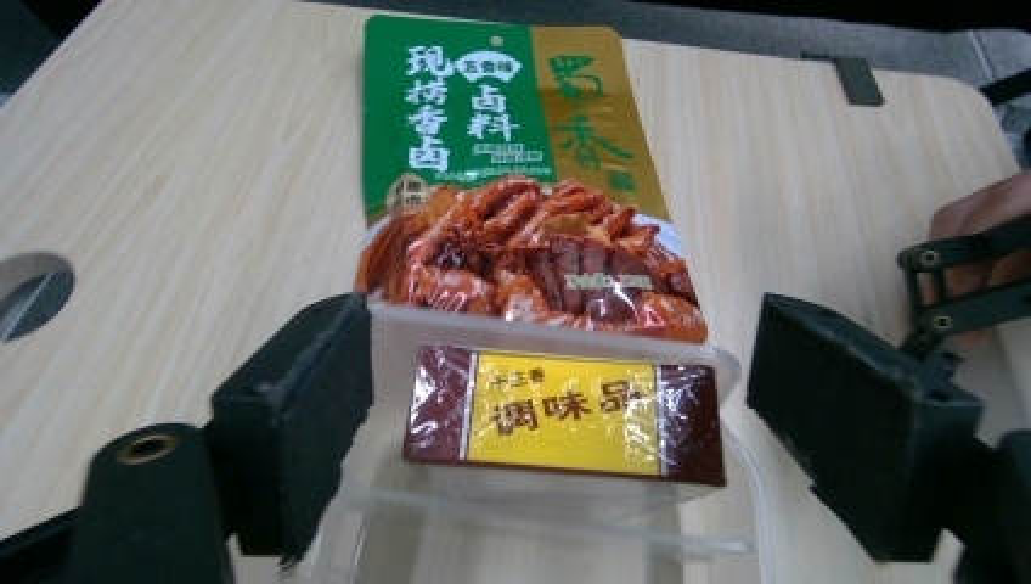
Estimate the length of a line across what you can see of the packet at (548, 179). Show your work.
True span: about 16.0 cm
Endpoints: (365, 169), (656, 185)
Apparent span = sqrt((656 - 365)^2 + (185 - 169)^2) = 291 px
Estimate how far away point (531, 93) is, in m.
0.319
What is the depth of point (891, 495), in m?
0.068
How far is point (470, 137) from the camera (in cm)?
29.6
